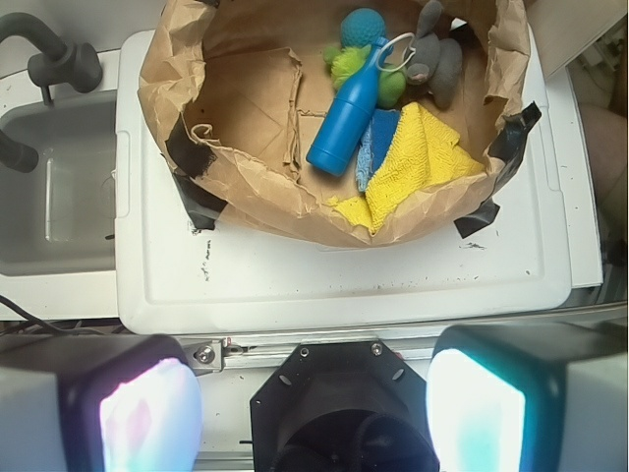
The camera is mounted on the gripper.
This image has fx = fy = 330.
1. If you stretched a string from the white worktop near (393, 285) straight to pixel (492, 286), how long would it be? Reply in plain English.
Looks like 3.5 in.
